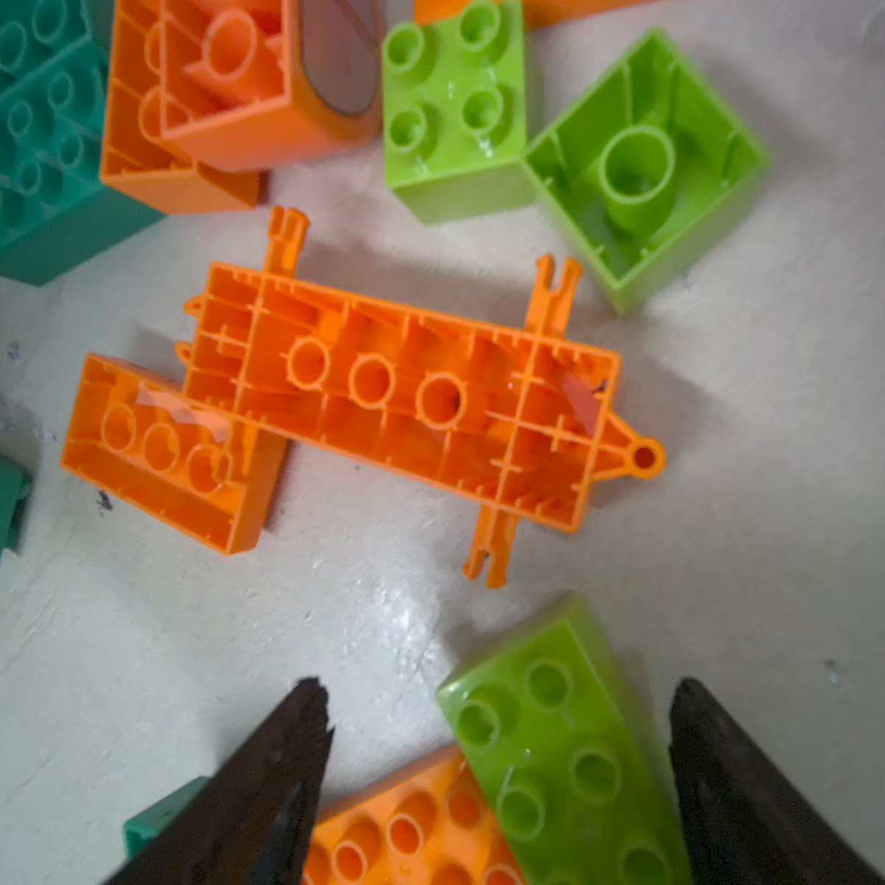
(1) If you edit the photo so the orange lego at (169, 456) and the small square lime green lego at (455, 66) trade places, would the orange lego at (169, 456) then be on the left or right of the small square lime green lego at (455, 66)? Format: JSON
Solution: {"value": "right"}
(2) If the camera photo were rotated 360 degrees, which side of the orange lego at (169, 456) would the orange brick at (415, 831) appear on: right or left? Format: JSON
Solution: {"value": "right"}
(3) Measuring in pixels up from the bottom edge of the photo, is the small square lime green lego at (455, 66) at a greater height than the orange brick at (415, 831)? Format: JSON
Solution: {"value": "yes"}
